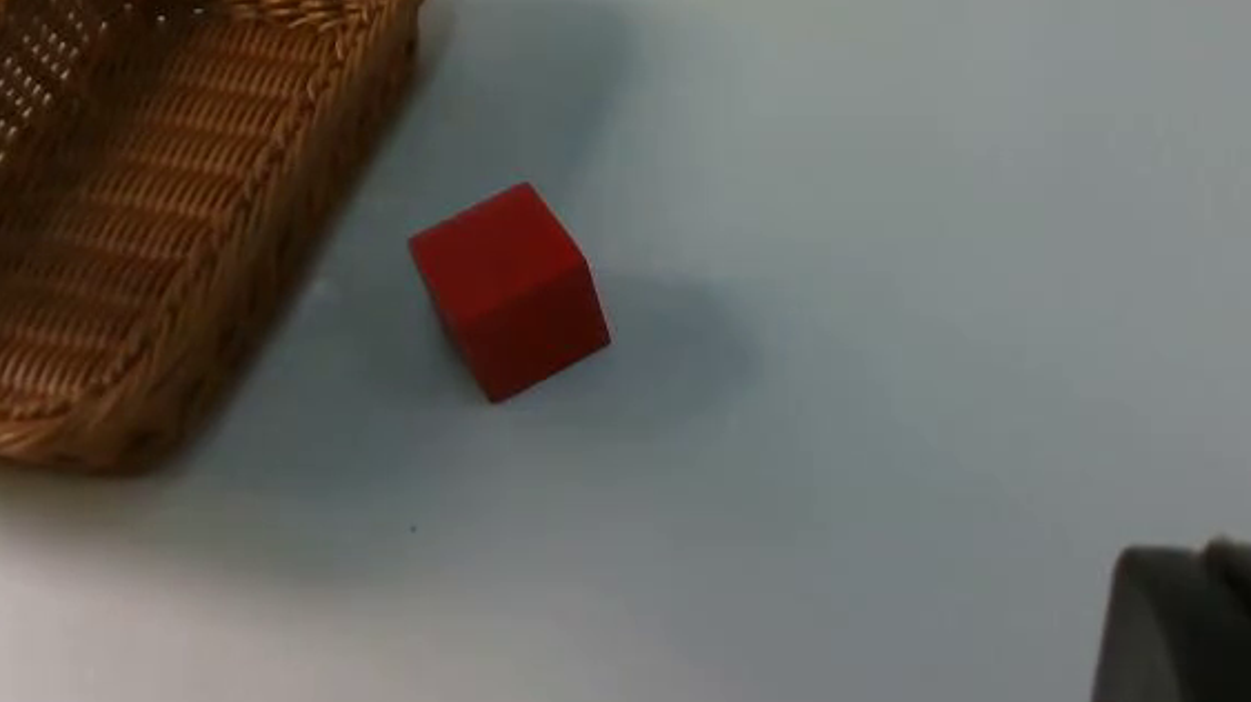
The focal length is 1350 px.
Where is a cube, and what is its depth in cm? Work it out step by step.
Location: (507, 281)
Endpoints: (472, 207), (554, 372)
Size in pixels = sqrt((554 - 472)**2 + (372 - 207)**2) = 184 px
True size ~ 6.7 cm
Depth = focal length * true size / size in pixels = 1350 * 6.7 / 184 = 49.2 cm
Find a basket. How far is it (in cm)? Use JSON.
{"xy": [196, 43], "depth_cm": 64.6}
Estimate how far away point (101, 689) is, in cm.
44.2
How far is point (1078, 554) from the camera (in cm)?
42.3
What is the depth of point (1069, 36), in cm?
57.5
